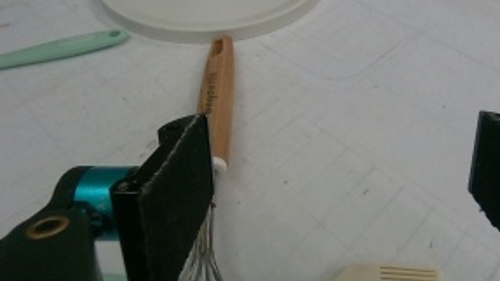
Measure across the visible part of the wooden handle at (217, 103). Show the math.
Real size ≈ 2.0 cm
Edge pixels: (199, 102), (232, 104)
Size in pixels = √((232 - 199)² + (104 - 102)²) = 33 px
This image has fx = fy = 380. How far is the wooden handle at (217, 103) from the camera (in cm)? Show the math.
Distance = focal length · real size / size in pixels = 380 · 2.0 / 33 = 23.0 cm
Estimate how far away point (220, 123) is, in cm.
21.3
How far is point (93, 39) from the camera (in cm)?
27.8
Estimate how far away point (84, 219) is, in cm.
6.5
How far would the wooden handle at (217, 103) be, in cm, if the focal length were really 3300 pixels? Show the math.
Distance = focal length · real size / size in pixels = 3300 · 2.0 / 33 = 200.0 cm
